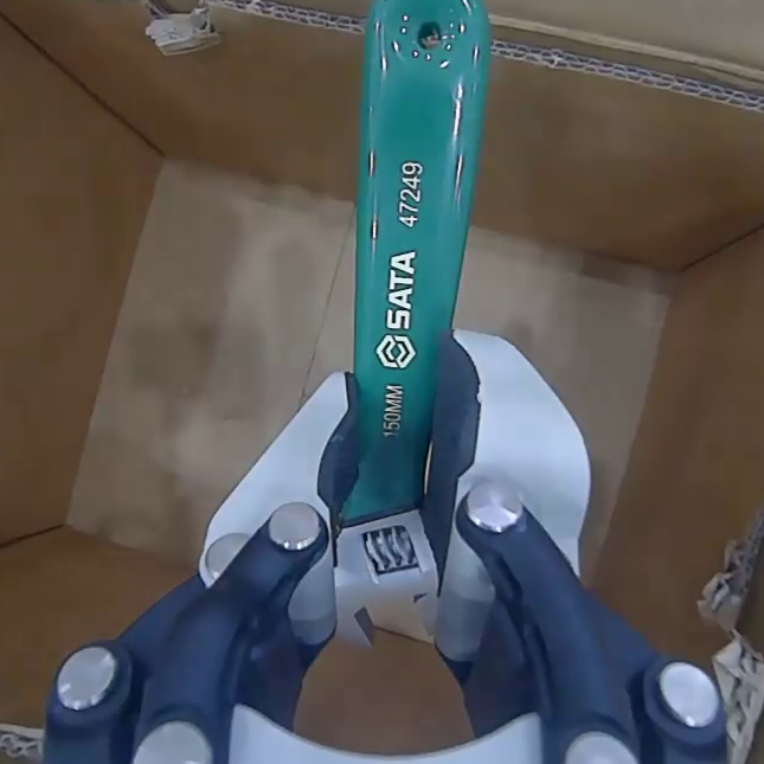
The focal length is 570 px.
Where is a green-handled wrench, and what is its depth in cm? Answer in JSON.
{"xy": [428, 24], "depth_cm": 9.9}
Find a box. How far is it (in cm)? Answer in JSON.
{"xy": [12, 206], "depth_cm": 22.5}
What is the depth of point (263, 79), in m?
0.187
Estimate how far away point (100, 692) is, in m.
0.067
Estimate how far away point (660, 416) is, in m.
0.262
